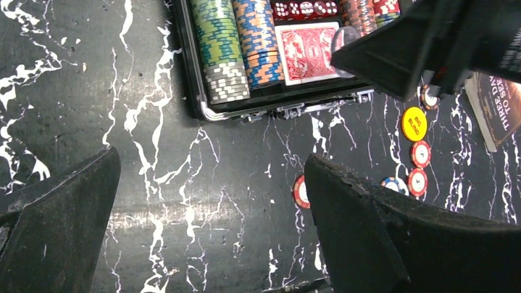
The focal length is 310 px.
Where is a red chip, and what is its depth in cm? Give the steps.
Location: (298, 195)
Opposite edges: (297, 178), (303, 208)
Apparent size = sqrt((303 - 297)**2 + (208 - 178)**2) = 31 px
Real size ~ 3.5 cm
Distance from the camera = focal length * real size / apparent size = 310 * 3.5 / 31 = 35.0 cm
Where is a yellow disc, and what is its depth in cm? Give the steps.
Location: (413, 118)
Opposite edges: (414, 106), (414, 141)
Apparent size = 141 - 106 = 35 px
Real size ~ 4.9 cm
Distance from the camera = focal length * real size / apparent size = 310 * 4.9 / 35 = 43.4 cm
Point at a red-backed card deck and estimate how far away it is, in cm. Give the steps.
Location: (304, 39)
Opposite edges: (307, 24), (312, 81)
Apparent size = sqrt((312 - 307)**2 + (81 - 24)**2) = 57 px
Real size ~ 6.5 cm
Distance from the camera = focal length * real size / apparent size = 310 * 6.5 / 57 = 35.4 cm
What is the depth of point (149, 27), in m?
0.308
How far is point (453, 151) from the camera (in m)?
0.480
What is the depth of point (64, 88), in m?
0.276
